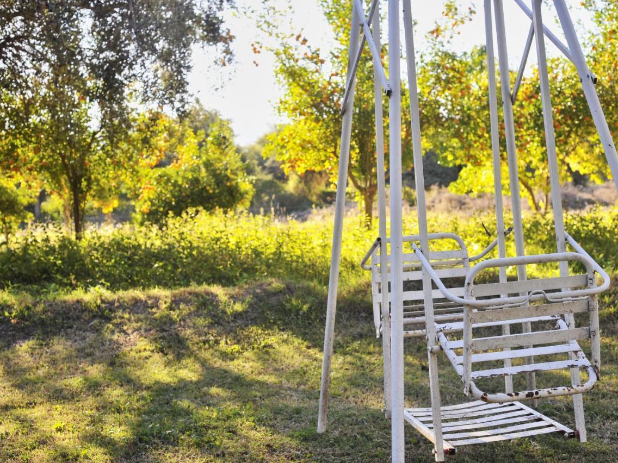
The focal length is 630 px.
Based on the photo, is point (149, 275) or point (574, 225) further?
point (574, 225)

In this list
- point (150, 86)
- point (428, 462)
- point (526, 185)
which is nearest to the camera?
point (428, 462)

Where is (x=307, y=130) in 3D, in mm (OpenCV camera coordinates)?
(-34, -1798, 11180)

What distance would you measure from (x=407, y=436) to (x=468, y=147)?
8.35m

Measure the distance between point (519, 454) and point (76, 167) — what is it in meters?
8.56

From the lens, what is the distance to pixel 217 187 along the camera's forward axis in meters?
15.6

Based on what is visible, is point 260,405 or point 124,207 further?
point 124,207

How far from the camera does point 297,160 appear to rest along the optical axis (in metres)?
11.4

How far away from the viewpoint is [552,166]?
3449 millimetres

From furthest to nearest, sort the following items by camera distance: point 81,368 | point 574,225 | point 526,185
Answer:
point 526,185 → point 574,225 → point 81,368

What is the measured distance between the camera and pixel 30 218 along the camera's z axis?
13.7 m

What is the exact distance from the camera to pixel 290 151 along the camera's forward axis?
37.5 ft

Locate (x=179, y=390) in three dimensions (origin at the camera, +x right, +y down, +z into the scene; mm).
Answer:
(-1053, 1296, 5100)

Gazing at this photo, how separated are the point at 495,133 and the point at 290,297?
3.94m

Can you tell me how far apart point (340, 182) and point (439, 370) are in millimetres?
2539

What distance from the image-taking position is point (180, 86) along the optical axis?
7.22 metres

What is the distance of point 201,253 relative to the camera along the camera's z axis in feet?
28.6

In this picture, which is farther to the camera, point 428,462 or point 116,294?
point 116,294

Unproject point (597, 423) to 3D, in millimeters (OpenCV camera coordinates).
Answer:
(1914, 1271, 4149)

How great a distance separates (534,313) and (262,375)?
10.6ft

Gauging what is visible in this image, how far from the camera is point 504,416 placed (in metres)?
3.64

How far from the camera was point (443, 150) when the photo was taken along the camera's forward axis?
13.8 metres

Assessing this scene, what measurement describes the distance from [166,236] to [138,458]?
5.64m
